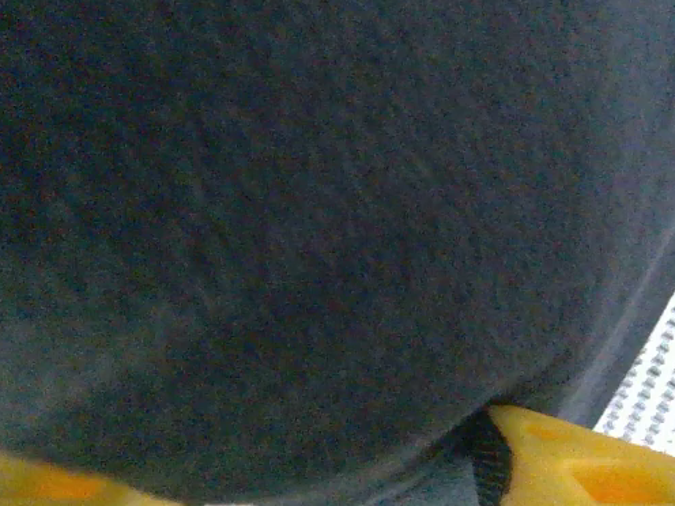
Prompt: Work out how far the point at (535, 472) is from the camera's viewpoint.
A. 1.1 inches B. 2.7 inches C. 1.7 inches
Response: B. 2.7 inches

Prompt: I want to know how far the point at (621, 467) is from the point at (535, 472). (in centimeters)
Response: 1.3 centimeters

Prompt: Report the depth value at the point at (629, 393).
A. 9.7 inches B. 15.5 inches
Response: B. 15.5 inches

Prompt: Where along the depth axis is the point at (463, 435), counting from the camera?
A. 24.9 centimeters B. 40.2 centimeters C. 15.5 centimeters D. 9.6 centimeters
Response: D. 9.6 centimeters

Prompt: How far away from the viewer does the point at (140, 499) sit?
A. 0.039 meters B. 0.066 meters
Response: B. 0.066 meters

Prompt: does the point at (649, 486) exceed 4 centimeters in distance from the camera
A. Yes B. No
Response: A. Yes

